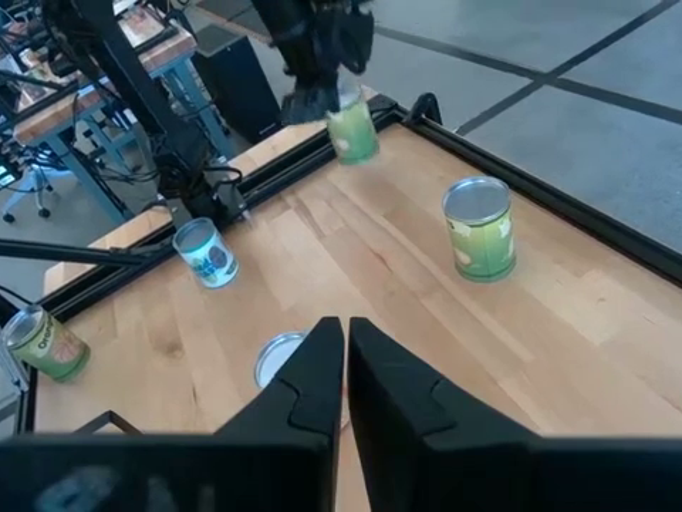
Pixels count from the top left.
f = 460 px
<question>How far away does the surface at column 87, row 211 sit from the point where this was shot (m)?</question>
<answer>About 2.716 metres from the camera.</answer>
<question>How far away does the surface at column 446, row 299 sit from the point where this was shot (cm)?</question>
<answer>53.1 centimetres, roughly.</answer>
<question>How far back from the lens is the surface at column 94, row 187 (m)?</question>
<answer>Depth: 1.966 metres.</answer>
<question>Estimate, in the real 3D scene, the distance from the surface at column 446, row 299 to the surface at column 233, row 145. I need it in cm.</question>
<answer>approx 252.8 centimetres</answer>
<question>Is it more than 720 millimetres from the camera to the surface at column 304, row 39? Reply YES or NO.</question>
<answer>NO</answer>
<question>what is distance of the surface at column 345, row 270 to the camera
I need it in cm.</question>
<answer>Close to 61.2 centimetres.</answer>
